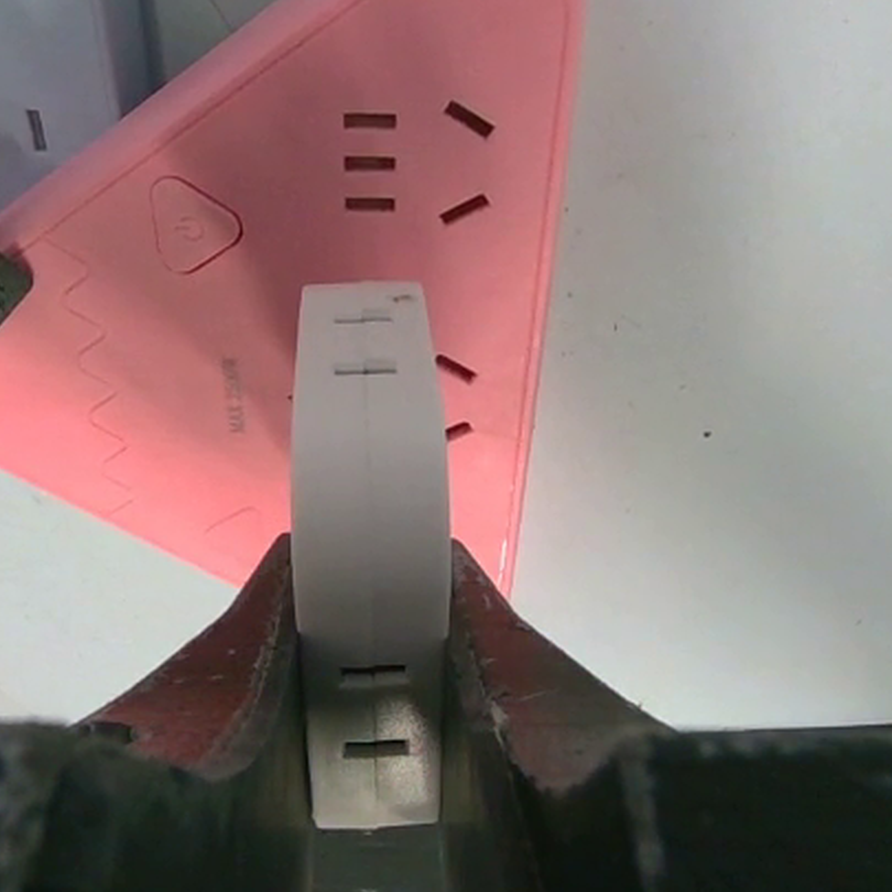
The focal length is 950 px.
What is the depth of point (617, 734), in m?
0.07
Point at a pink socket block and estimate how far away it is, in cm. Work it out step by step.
Location: (344, 155)
Endpoints: (14, 202), (549, 271)
Span in the image = sqrt((549 - 14)^2 + (271 - 202)^2) = 539 px
Actual span ≈ 8.5 cm
Distance from the camera = focal length * actual span / span in the image = 950 * 8.5 / 539 = 15.0 cm
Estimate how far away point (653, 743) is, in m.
0.03
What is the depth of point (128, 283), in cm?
15.5
